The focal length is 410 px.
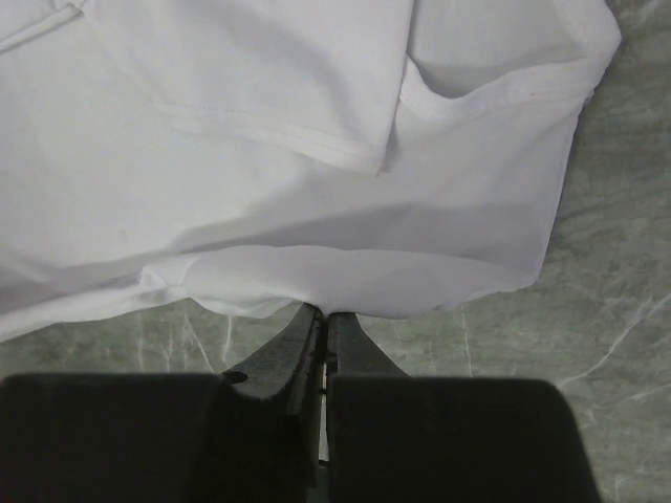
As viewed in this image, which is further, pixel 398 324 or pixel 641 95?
pixel 398 324

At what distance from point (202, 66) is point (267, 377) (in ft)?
0.618

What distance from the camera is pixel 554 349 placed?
0.765 feet

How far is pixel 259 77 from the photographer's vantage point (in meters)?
0.205

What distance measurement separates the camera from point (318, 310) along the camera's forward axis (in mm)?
119

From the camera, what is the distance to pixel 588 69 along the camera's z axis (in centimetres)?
15.8

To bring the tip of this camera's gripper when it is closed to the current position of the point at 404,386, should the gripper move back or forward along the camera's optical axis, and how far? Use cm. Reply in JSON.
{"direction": "back", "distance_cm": 11.6}

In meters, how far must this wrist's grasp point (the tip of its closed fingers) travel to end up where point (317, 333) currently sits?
0.046

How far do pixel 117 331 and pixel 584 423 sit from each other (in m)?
0.361

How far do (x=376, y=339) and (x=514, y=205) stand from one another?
123mm

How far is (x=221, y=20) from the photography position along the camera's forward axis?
196 mm

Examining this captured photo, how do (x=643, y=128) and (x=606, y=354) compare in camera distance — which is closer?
(x=643, y=128)

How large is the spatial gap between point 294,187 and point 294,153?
20 mm

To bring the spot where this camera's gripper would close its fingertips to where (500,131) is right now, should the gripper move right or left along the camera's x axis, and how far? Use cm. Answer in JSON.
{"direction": "right", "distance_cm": 7.5}

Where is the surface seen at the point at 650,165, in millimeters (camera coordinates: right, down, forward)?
(133, -37, 176)

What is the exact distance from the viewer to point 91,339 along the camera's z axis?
37.2 centimetres

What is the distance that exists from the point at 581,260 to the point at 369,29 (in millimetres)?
151

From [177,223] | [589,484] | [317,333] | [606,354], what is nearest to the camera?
[589,484]

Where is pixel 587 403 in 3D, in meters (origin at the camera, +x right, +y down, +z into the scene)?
(0.146, 0.092, 0.244)

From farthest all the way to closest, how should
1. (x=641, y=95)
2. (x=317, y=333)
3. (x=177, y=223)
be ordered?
(x=177, y=223), (x=641, y=95), (x=317, y=333)

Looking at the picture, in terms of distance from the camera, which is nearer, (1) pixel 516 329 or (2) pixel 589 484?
(2) pixel 589 484

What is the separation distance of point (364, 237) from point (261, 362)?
156 millimetres

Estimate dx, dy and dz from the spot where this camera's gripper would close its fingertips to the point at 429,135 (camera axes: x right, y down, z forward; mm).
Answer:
(46, -73, 46)

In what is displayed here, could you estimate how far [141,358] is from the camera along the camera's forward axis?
1.190 ft

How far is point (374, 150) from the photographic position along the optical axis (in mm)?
205

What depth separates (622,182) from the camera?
18.3 cm

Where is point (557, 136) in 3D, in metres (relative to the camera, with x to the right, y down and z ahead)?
(0.092, -0.049, 0.177)
